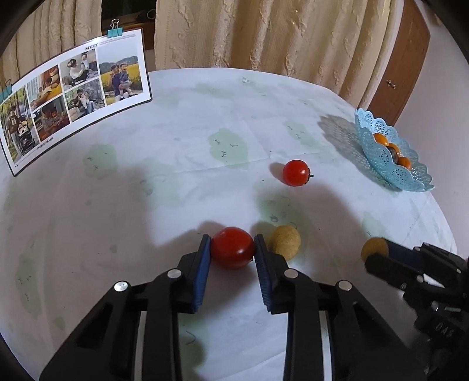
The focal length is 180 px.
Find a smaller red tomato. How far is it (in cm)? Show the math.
Position in the image: (297, 173)
Endpoints: (290, 160), (301, 185)
Size in the image = √((301 - 290)² + (185 - 160)²) = 27 px
True size ≈ 2.7 cm
Depth = focal length · true size / size in the image = 180 · 2.7 / 27 = 18.0 cm
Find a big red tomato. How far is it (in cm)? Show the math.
Position in the image: (232, 246)
Endpoints: (232, 226), (232, 269)
Size in the image = 269 - 226 = 43 px
True size ≈ 2.8 cm
Depth = focal length · true size / size in the image = 180 · 2.8 / 43 = 11.7 cm
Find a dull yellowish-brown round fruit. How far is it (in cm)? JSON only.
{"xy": [285, 240], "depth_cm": 12.0}
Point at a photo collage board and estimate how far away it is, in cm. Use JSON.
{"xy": [98, 78], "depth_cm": 17.7}
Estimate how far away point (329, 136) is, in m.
0.268
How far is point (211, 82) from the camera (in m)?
0.332
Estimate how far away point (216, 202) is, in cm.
15.5
